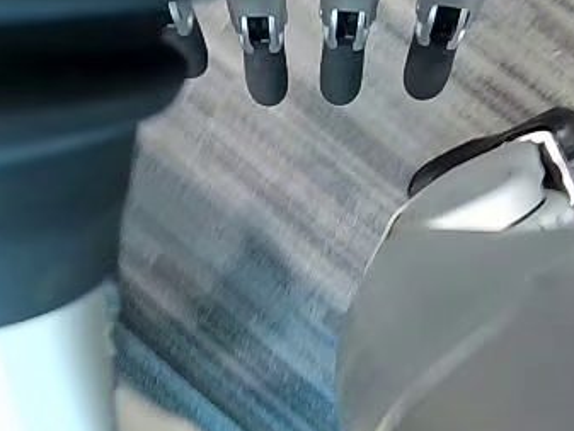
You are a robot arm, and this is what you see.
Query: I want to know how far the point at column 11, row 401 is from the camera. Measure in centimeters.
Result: 7.8
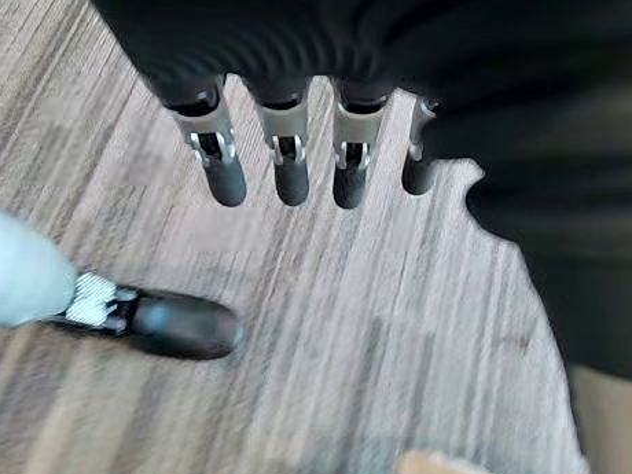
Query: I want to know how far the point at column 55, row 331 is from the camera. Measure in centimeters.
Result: 42.3
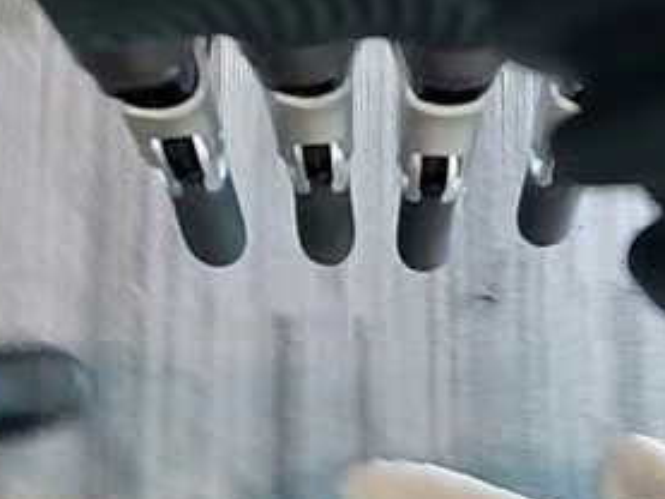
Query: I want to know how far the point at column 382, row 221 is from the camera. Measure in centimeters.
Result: 64.2
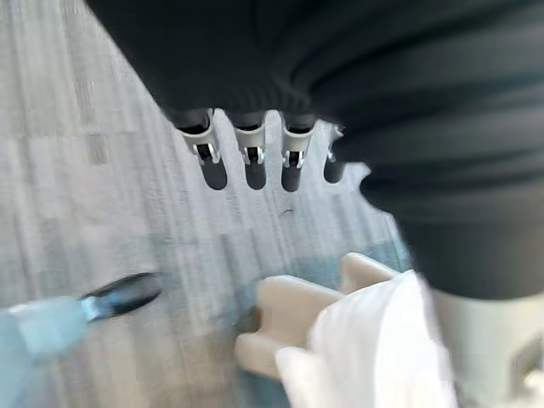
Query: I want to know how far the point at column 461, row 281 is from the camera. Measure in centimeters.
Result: 6.7
